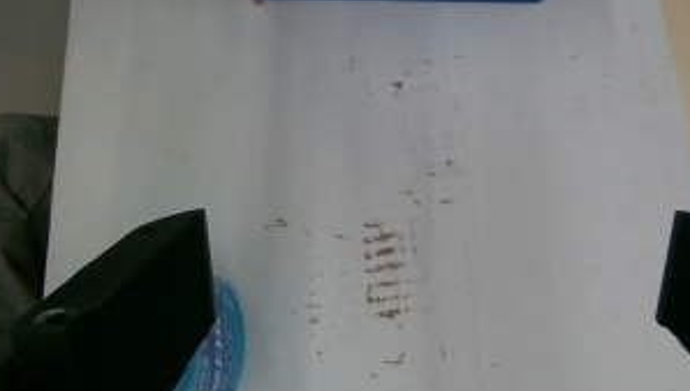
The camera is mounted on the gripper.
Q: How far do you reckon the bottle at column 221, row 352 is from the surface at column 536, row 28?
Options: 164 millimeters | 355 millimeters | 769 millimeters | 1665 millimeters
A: 355 millimeters
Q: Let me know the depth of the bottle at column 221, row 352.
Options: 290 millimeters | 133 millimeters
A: 290 millimeters
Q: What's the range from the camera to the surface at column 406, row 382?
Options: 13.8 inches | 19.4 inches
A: 13.8 inches
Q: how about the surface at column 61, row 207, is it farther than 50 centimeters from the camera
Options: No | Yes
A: No
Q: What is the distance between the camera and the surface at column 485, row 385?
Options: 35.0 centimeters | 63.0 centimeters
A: 35.0 centimeters
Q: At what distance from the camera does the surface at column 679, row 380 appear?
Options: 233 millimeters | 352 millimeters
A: 352 millimeters
